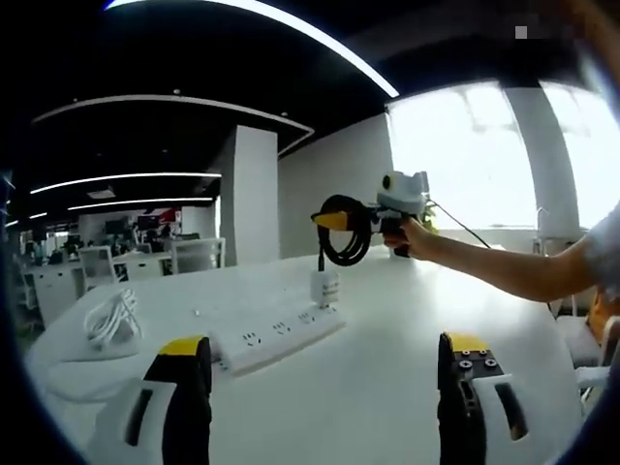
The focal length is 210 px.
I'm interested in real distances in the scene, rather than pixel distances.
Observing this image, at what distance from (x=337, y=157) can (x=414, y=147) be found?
1.163 m

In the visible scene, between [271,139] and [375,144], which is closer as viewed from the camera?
[375,144]

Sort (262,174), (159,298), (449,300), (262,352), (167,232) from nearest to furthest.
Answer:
(262,352), (449,300), (159,298), (262,174), (167,232)

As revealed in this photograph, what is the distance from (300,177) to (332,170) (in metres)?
0.751

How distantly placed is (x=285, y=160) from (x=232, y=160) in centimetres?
143.6

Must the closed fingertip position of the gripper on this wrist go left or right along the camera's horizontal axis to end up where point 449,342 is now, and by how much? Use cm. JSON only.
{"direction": "right", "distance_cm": 7.2}

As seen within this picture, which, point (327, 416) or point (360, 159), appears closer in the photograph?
point (327, 416)

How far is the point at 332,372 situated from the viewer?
194 mm

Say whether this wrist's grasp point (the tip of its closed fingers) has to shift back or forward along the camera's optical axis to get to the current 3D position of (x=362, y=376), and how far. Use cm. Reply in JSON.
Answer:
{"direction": "forward", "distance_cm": 5.8}

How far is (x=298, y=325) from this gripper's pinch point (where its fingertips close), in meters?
0.151

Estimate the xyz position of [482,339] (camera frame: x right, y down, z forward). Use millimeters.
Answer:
(227, 132, 192)

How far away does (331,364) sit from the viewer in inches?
8.21

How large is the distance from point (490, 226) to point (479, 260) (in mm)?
1990

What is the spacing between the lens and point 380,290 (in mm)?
494

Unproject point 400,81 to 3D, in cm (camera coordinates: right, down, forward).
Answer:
(101.8, -203.6, 180.0)

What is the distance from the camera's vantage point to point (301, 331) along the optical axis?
9.97 inches

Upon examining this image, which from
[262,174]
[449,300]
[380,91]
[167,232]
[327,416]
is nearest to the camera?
[327,416]

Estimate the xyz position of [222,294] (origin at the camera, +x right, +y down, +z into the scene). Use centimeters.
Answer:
(-25.7, 13.4, 48.9)

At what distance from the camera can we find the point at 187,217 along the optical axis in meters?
4.419

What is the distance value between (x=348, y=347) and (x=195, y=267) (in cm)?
148.6

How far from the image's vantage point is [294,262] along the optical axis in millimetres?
1048

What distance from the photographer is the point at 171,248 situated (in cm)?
116.7

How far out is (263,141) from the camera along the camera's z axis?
270.1cm

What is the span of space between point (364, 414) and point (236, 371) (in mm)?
144

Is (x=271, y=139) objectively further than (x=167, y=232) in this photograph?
No

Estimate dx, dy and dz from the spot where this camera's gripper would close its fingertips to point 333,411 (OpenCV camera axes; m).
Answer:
(0.015, 0.095, 0.010)

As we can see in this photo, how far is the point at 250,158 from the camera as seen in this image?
2.601m
